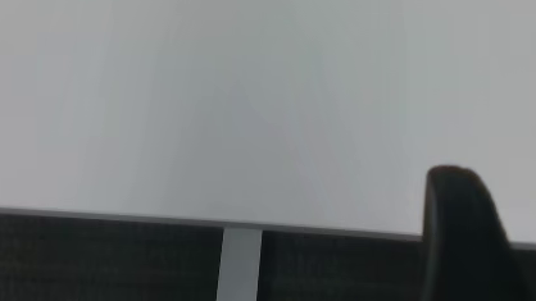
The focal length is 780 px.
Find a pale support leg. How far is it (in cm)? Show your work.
Location: (241, 242)
Edge pixels: (218, 282), (257, 285)
Size in the image = sqrt((257 - 218)^2 + (285 - 282)^2) = 39 px
Real size: about 6.5 cm
Depth = focal length * real size / size in the image = 780 * 6.5 / 39 = 130.0 cm
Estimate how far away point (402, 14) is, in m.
0.533
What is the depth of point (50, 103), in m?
0.514
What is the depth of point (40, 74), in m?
0.523
